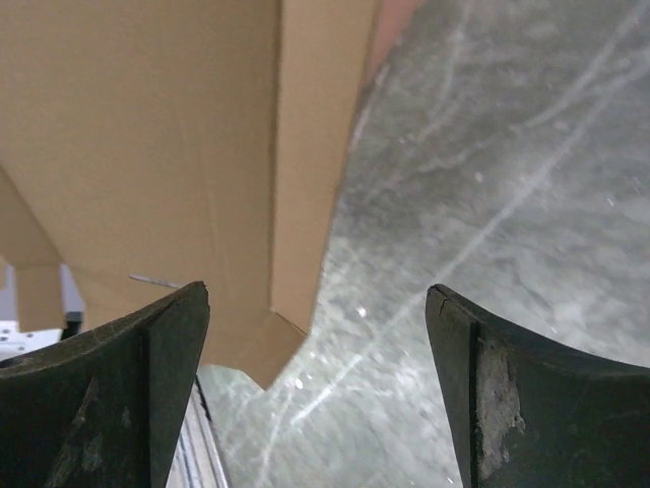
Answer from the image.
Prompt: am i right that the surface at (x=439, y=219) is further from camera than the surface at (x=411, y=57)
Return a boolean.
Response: False

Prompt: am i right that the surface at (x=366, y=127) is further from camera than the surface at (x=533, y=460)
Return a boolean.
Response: True

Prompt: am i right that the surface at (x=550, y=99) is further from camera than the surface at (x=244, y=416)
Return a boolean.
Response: False

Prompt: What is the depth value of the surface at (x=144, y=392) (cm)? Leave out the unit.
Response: 9.7

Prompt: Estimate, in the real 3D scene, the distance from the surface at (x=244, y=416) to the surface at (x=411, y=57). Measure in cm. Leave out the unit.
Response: 38.4

